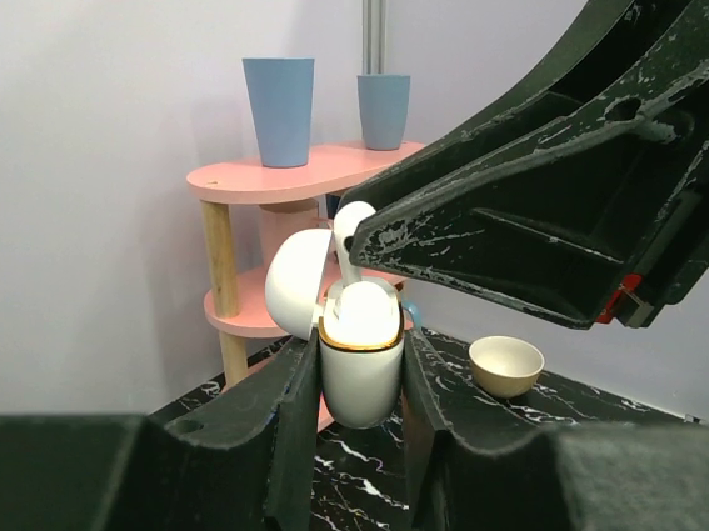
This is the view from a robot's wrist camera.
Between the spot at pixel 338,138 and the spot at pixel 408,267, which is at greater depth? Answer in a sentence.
The spot at pixel 338,138 lies farther out.

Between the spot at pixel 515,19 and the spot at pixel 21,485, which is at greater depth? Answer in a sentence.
The spot at pixel 515,19 lies farther out.

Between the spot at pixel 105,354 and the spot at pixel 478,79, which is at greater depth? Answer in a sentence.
The spot at pixel 478,79 lies farther out.

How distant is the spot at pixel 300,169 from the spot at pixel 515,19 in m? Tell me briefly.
Looks like 0.434 m.

